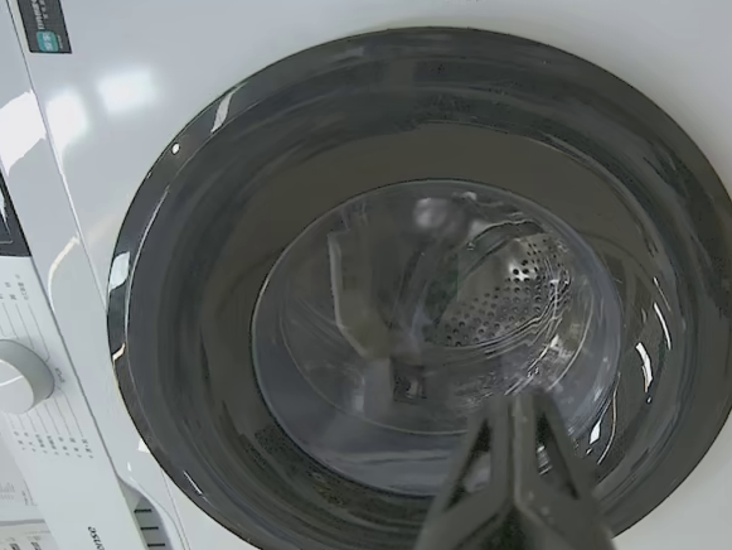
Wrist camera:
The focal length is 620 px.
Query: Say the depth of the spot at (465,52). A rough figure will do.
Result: 15 in
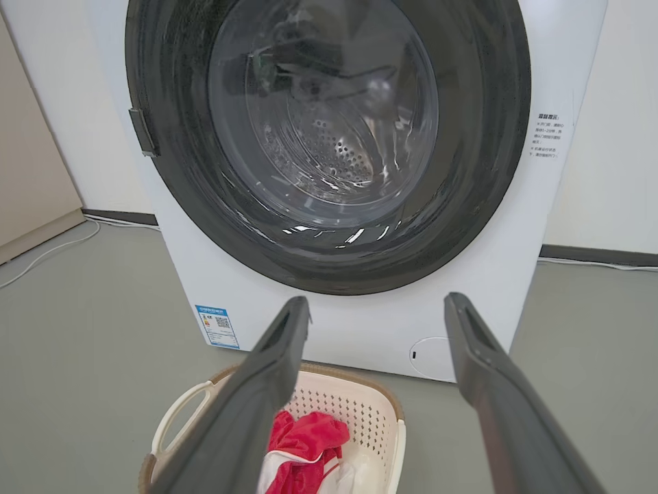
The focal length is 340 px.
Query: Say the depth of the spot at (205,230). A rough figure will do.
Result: 22 in
